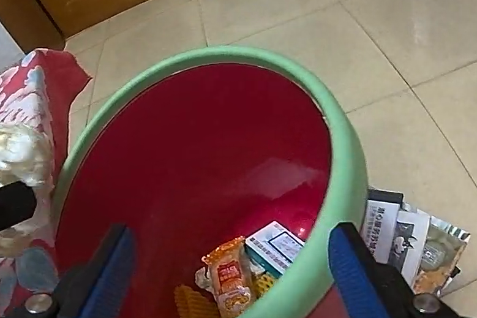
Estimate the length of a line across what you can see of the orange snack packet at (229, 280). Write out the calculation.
Actual size: about 4.4 cm
Edges: (211, 286), (251, 274)
Size in pixels = sqrt((251 - 211)^2 + (286 - 274)^2) = 42 px
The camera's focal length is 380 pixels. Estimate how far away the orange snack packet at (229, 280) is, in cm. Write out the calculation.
Distance from the camera = focal length * actual size / size in pixels = 380 * 4.4 / 42 = 39.8 cm
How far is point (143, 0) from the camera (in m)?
1.831
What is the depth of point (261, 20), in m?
1.320
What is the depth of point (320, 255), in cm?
15.4
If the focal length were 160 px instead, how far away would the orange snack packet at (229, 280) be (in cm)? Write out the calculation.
Distance from the camera = focal length * actual size / size in pixels = 160 * 4.4 / 42 = 16.8 cm
